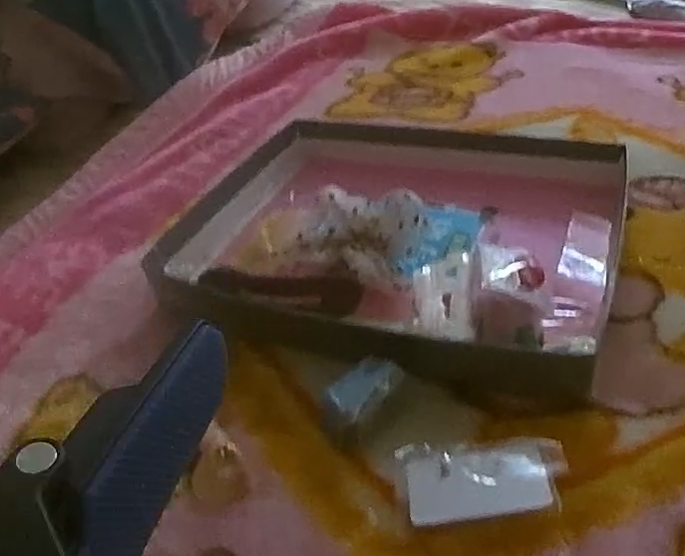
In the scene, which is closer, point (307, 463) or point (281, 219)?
point (307, 463)

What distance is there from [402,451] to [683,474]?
140mm

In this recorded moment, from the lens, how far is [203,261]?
471 mm

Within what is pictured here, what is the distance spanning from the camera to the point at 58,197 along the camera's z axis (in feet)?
1.931

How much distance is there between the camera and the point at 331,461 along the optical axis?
1.026ft

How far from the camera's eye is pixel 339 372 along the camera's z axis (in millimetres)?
364

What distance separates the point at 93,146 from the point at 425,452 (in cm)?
61.9

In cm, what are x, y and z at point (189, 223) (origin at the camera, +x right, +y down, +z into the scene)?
(-11.8, -3.8, 46.2)

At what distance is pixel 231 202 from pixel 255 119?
0.207 metres

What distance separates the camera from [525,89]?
61.7cm

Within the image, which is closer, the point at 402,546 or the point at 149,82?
the point at 402,546

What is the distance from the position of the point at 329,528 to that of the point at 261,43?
68.3 centimetres

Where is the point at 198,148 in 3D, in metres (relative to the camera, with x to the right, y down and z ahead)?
(-0.158, -0.133, 0.641)

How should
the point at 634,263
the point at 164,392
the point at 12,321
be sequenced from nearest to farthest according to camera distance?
the point at 164,392
the point at 634,263
the point at 12,321

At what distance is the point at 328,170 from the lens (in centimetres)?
54.8

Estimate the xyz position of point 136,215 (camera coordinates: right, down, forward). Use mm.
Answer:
(-197, -51, 558)

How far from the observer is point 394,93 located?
0.661m

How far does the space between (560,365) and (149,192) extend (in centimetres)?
43.5

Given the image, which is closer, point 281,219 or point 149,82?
point 281,219

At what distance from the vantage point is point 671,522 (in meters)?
0.242

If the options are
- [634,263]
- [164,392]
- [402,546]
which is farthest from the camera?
[634,263]

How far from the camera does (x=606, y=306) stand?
321 mm

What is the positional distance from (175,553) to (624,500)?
0.711ft
